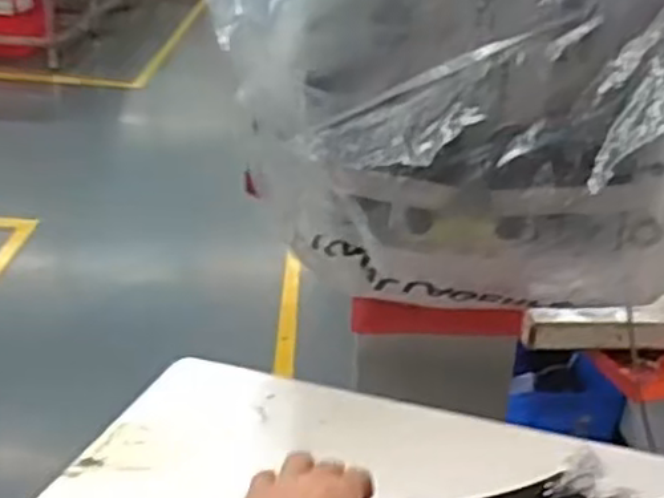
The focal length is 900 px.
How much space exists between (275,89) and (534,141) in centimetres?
21.0

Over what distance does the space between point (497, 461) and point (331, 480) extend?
256mm

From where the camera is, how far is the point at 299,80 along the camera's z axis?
75.7 centimetres

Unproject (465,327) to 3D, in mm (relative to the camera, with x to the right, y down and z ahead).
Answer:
(156, 91, 1040)

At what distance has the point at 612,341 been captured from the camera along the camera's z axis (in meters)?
1.943

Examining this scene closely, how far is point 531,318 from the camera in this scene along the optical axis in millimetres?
1909

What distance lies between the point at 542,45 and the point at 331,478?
1.258 feet

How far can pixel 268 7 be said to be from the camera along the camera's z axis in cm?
62.4

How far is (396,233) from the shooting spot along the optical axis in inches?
34.76

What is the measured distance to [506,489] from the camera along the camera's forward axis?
69.6 centimetres

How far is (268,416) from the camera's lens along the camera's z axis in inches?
31.15

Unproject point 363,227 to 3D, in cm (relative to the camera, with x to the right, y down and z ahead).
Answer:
(2.7, -1.6, 73.5)

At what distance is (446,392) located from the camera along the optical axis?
3.569ft

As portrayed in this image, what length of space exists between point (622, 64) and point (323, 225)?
0.893 feet

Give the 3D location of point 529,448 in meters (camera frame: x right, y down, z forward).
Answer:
(0.169, 0.170, 0.744)

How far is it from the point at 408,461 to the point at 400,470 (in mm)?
18

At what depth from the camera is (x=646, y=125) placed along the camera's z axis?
698 mm
